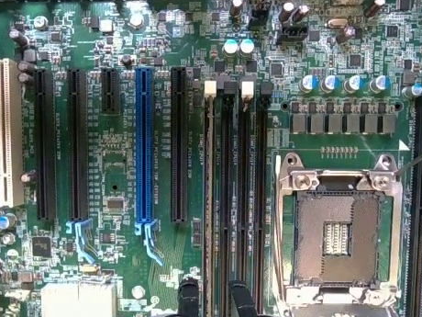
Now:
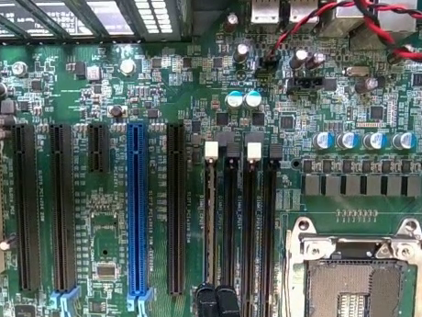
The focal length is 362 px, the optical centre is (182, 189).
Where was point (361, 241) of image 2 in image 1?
[344, 174]
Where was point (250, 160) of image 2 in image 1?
[244, 97]
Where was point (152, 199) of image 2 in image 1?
[158, 138]
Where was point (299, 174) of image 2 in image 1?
[288, 114]
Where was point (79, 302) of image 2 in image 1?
[90, 233]
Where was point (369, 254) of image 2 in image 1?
[350, 186]
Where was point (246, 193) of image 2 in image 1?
[241, 132]
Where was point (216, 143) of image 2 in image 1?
[214, 83]
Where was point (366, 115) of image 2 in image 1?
[346, 62]
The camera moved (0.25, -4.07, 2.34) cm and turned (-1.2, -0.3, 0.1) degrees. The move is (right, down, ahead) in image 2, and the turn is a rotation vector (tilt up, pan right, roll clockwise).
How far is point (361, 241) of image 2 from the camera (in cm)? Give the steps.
In image 1: (344, 174)
Lens distortion: small
Without the rotation = (344, 174) rotated by (1.2, 0.3, -0.1) degrees = (346, 166)
Shift in y = 166 - 241 = -75 px
Pixels from centre = 166 - 189 = -23 px
Depth = (focal length * move down - pixels from centre * move ahead) / shift = (362 * (-4.07) - (-23) * 2.34) / (-75) = (-1473.34 - (-53.82)) / (-75) = -1419.52 / (-75) = 18.9 cm
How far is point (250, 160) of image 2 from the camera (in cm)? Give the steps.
In image 1: (244, 97)
Lens distortion: small
Without the rotation = (244, 97) rotated by (1.2, 0.3, -0.1) degrees = (246, 89)
Shift in y = 89 - 160 = -71 px
Pixels from centre = 89 - 189 = -100 px
Depth = (focal length * move down - pixels from centre * move ahead) / shift = (362 * (-4.07) - (-100) * 2.34) / (-71) = (-1473.34 - (-234)) / (-71) = -1239.34 / (-71) = 17.5 cm
